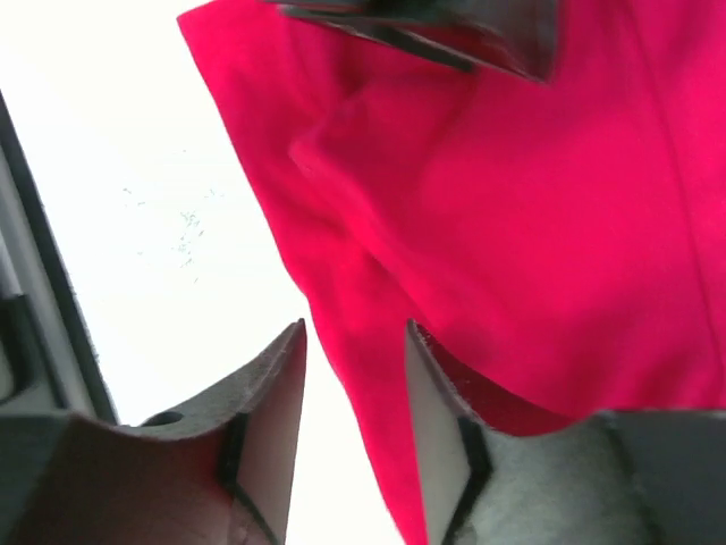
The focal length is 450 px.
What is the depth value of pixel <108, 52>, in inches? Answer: About 9.4 in
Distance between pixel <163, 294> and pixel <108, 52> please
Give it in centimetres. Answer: About 13.6 cm
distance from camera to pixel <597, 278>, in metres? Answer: About 0.162 m
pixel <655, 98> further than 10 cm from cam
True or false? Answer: True
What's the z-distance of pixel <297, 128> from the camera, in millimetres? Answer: About 197 mm
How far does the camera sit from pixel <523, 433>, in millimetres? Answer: About 64 mm
